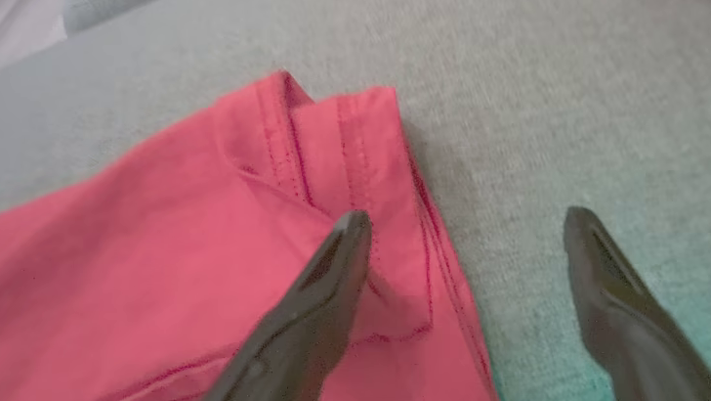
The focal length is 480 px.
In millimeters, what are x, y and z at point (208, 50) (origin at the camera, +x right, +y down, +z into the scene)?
(-67, -71, 242)

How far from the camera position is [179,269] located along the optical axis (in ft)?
0.451

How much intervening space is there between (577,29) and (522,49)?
0.021 m

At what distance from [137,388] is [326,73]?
0.122 metres

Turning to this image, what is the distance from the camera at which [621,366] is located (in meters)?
0.069

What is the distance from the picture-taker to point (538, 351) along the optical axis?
0.352 ft

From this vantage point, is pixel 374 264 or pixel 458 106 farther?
pixel 458 106

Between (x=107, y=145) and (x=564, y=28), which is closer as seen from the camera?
(x=564, y=28)

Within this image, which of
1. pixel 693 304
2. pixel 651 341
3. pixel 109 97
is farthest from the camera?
pixel 109 97

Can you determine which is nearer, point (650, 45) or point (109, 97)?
point (650, 45)

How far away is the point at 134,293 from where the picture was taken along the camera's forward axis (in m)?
0.139

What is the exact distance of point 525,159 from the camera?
0.444 feet

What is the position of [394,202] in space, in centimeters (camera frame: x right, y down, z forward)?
(1.0, 0.1, 12.7)

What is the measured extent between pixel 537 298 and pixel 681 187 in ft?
0.161

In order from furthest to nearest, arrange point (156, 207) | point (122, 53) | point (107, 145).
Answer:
1. point (122, 53)
2. point (107, 145)
3. point (156, 207)

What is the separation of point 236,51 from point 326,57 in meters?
0.052

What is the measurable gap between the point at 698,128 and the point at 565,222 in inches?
2.39

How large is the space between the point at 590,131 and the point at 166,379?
12.8 cm

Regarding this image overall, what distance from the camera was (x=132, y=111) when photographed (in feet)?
0.758

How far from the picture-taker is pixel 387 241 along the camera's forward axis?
0.125 meters

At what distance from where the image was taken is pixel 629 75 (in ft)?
0.449

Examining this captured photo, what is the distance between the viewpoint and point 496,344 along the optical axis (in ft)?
0.368

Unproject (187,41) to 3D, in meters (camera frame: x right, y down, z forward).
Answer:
(-0.082, -0.079, 0.258)
